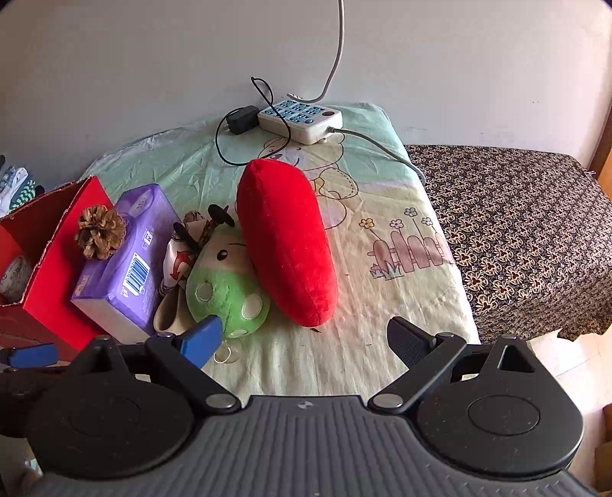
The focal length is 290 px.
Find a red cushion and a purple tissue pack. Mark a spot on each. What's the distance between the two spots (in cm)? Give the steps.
Red cushion: at (283, 232), depth ≈ 20.4 cm
Purple tissue pack: at (115, 290), depth ≈ 18.7 cm
Gap in the image plane ≈ 14.1 cm
Depth gap = 20.4 − 18.7 = 1.7 cm
Distance = √(gap in the image plane² + depth gap²) = √(14.1² + 1.7²) = 14.2 cm
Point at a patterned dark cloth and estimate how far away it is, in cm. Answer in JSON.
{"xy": [526, 223], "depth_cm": 45.0}
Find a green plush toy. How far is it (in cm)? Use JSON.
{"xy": [224, 287], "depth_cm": 20.8}
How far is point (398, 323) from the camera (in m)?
0.115
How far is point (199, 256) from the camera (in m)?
0.237
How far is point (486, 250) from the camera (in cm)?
42.3
